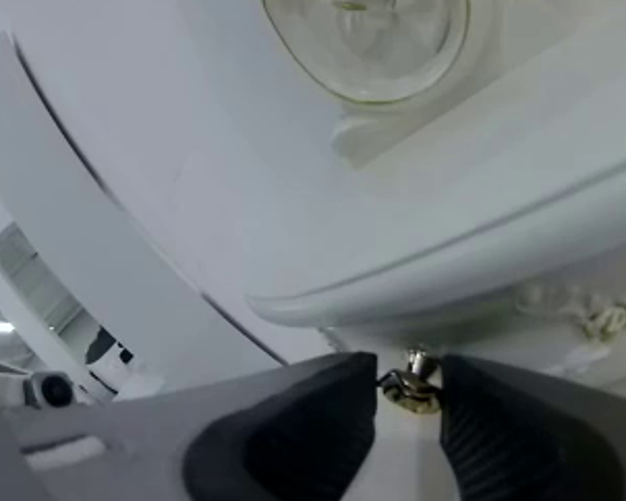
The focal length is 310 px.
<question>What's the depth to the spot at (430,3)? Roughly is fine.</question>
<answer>115 mm</answer>
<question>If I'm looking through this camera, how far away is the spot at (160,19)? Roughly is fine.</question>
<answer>295 mm</answer>
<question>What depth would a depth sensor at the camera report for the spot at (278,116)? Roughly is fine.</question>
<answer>290 mm</answer>
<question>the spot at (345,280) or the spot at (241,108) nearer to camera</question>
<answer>The spot at (345,280)</answer>
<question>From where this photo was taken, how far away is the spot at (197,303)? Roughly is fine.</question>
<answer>924 mm</answer>
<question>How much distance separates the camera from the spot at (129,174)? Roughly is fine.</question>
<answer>675 mm</answer>
